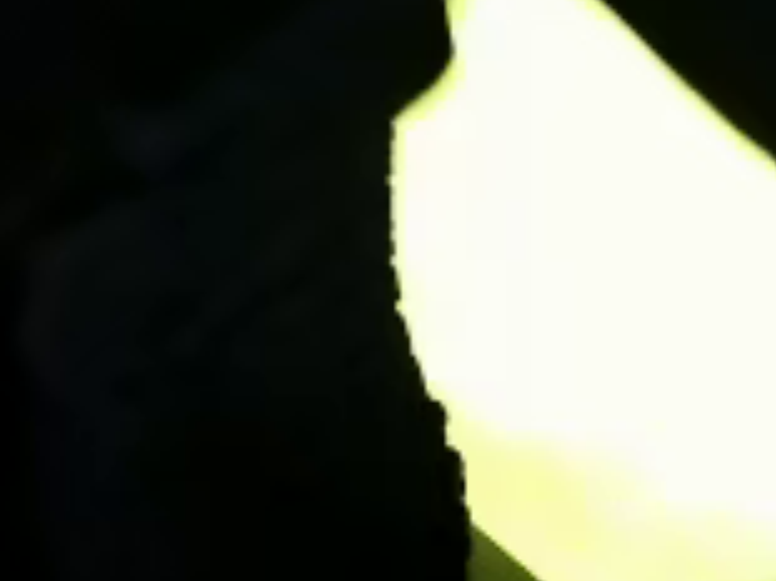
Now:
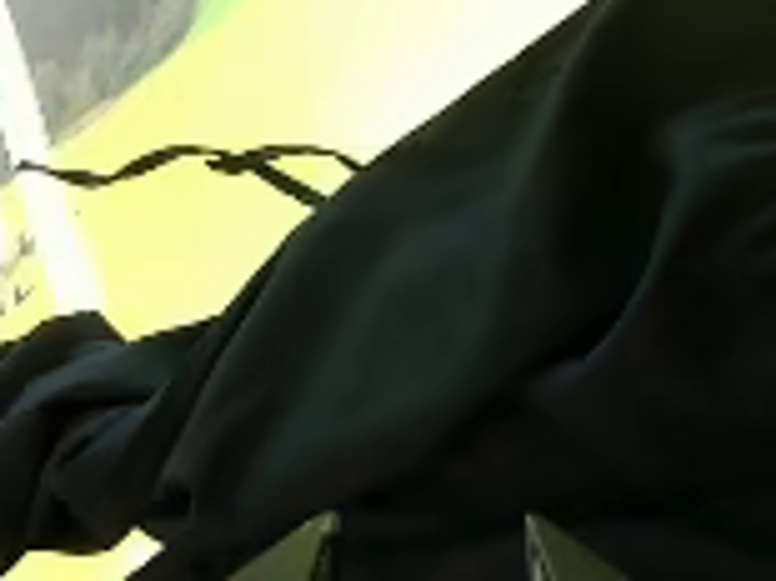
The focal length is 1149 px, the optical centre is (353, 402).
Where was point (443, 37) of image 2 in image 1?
out of view
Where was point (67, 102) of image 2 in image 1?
out of view
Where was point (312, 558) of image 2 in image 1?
on the gripper
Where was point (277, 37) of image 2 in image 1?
out of view
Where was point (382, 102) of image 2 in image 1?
out of view
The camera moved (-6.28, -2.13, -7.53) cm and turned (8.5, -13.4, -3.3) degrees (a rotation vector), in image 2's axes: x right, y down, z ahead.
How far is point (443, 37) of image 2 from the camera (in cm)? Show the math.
In image 1: out of view, so can't triangulate
Depth by eye ≈ 43.0 cm
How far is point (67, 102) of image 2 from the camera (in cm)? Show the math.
In image 1: out of view, so can't triangulate
Depth by eye ≈ 55.3 cm
